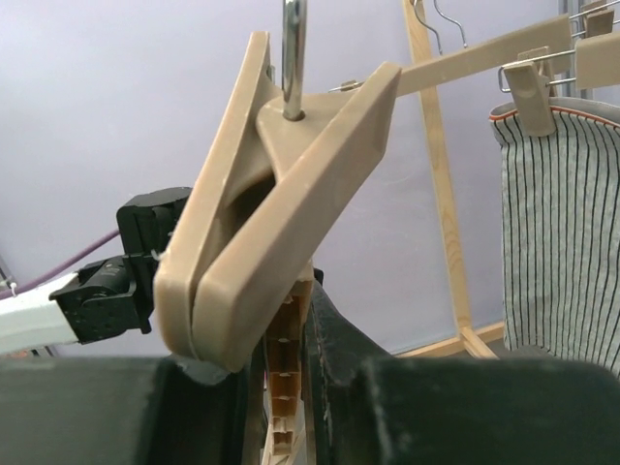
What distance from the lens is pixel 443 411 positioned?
3.2cm

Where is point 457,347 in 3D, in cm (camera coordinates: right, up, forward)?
(25.2, -19.7, 72.4)

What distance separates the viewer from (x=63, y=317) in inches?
14.48

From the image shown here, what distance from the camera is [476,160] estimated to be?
0.738 metres

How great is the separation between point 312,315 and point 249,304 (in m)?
0.045

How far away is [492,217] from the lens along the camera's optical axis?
2.555ft

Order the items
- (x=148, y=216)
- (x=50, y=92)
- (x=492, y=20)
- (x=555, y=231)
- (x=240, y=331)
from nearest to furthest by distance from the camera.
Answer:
(x=240, y=331) → (x=555, y=231) → (x=148, y=216) → (x=50, y=92) → (x=492, y=20)

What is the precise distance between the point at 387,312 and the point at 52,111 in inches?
26.56

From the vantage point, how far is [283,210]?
69 millimetres

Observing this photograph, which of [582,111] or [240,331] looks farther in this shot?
[582,111]

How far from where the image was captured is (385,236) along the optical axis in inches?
30.28

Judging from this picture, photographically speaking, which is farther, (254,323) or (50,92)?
(50,92)

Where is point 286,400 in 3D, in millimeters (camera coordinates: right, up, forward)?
(-6, -45, 111)

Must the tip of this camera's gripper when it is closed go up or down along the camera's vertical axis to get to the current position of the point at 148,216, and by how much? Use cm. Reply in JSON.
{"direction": "up", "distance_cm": 3.3}

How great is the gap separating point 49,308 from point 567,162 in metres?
0.432

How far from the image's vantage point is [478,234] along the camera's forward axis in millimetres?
787

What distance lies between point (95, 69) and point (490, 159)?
657 mm

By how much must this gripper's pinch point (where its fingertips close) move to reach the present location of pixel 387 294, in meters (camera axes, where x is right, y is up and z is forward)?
(0.158, -0.100, 0.662)

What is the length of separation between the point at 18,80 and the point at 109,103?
0.133m

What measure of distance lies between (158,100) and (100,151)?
4.96 inches

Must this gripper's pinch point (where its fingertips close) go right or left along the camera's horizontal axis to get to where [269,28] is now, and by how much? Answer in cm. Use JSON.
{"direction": "left", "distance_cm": 5.1}

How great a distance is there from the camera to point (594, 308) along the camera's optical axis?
12.57 inches

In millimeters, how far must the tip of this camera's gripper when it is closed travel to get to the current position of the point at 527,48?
242

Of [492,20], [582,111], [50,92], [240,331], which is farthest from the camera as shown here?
[492,20]

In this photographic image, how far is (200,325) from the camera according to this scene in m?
0.059

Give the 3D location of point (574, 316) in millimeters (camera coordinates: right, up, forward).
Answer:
(210, -67, 340)
